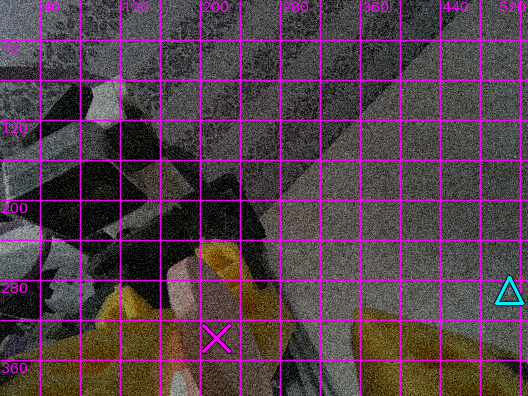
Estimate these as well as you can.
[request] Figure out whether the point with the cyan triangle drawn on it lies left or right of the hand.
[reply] right
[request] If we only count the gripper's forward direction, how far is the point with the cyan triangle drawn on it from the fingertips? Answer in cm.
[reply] 20.2 centimeters
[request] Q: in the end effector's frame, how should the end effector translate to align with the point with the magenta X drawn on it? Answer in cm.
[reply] left: 1.4 centimeters, down: 0.1 centimeters
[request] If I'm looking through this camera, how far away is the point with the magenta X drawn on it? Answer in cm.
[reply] 9.0 centimeters
